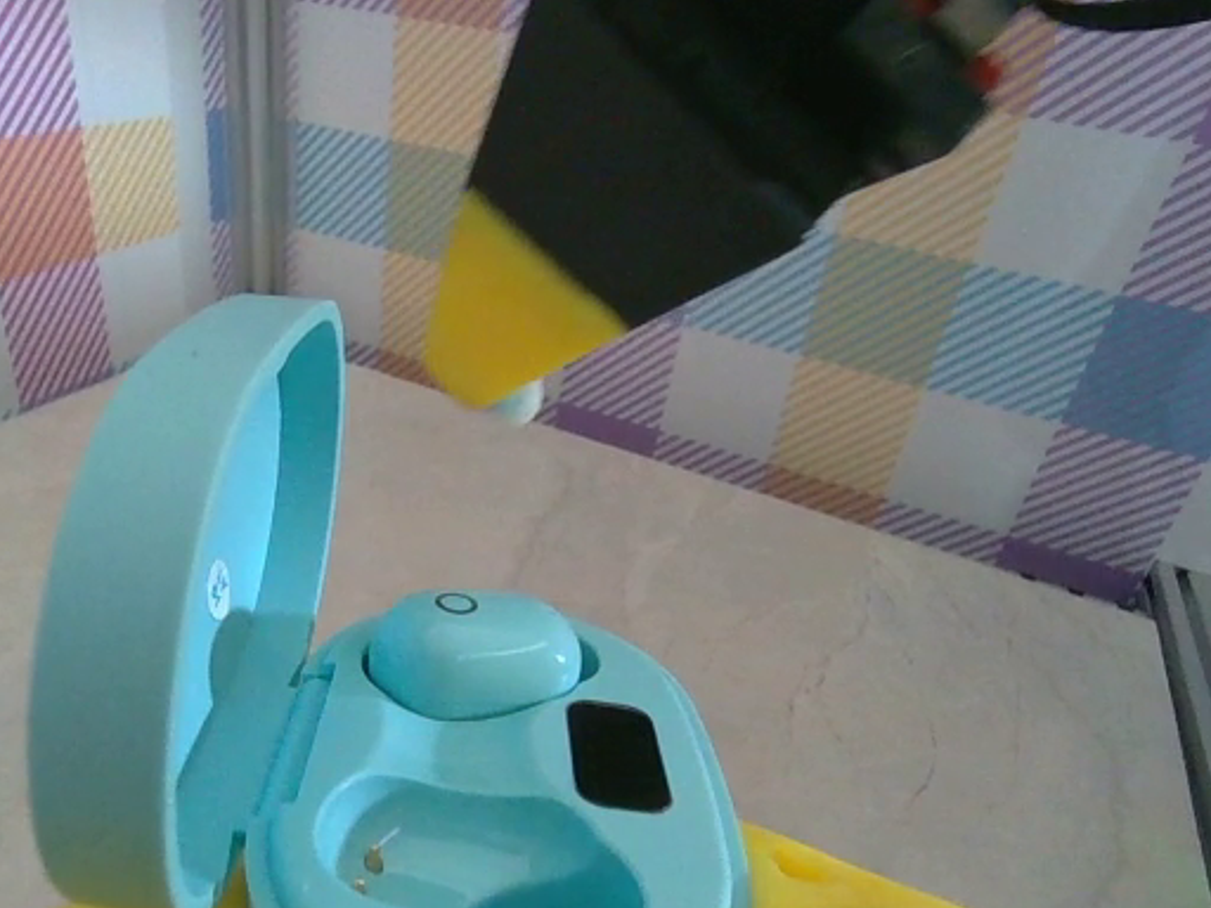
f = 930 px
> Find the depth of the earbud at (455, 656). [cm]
8.6 centimeters from the camera.
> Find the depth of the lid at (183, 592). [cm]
5.3 centimeters from the camera.
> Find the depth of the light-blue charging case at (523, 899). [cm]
7.2 centimeters from the camera.
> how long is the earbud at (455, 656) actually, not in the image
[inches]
I'd put the earbud at (455, 656) at 0.8 inches.
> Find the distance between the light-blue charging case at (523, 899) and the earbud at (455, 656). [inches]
I get 0.9 inches.
